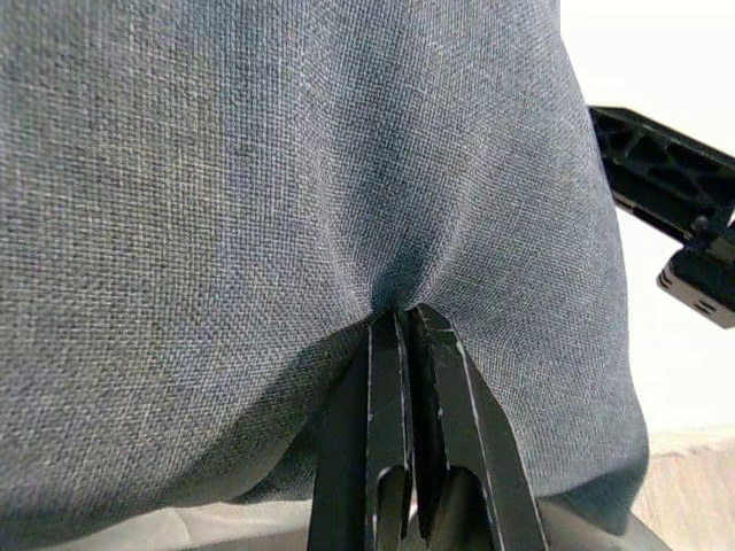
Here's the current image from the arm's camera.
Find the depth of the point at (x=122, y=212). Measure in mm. 63 millimetres
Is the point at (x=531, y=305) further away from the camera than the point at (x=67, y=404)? yes
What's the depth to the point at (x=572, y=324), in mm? 117 millimetres
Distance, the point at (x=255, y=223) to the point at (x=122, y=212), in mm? 19 millimetres
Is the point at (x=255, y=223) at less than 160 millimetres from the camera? yes
